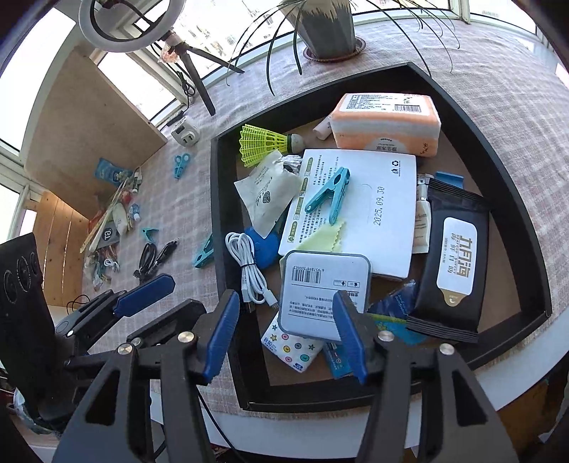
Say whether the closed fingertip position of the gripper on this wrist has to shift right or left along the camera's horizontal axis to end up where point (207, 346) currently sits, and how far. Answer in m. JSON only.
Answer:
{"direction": "left", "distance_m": 0.030}

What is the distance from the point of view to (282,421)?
176mm

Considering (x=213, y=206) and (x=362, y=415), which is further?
(x=213, y=206)

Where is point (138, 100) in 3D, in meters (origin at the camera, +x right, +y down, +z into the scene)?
(-0.429, -0.402, 0.437)

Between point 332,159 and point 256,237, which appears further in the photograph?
point 256,237

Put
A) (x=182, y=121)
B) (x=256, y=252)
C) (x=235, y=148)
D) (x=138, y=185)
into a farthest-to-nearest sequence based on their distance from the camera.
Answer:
1. (x=138, y=185)
2. (x=182, y=121)
3. (x=235, y=148)
4. (x=256, y=252)

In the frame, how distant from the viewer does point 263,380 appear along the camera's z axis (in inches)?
7.57

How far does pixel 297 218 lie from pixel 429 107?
0.168 meters

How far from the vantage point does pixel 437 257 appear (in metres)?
0.147

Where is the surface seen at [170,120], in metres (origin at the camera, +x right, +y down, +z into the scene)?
(-0.305, -0.311, 0.462)

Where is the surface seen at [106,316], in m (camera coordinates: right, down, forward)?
(-0.150, 0.065, 0.129)

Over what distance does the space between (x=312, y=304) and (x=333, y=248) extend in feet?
0.159

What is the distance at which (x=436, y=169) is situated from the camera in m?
0.182

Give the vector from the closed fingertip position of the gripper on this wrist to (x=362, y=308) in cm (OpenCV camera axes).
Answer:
(5.2, 1.2, 1.0)

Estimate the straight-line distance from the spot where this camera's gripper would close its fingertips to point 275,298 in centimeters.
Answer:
8.9

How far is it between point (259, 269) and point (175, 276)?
14.9 centimetres

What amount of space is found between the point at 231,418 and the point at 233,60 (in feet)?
2.323

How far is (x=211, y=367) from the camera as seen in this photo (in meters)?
0.064

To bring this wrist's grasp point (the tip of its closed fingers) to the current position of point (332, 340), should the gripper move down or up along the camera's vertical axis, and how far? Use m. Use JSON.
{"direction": "down", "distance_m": 0.038}

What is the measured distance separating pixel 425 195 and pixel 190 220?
30.2 centimetres

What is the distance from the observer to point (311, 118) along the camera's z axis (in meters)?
0.263

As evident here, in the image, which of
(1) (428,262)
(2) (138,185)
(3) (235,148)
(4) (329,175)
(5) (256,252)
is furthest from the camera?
(2) (138,185)

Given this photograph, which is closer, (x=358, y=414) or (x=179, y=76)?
(x=358, y=414)

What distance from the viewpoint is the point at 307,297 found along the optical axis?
15.8 centimetres

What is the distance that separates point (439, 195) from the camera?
0.540ft

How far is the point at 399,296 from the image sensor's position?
0.539 feet

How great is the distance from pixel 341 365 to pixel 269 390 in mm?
80
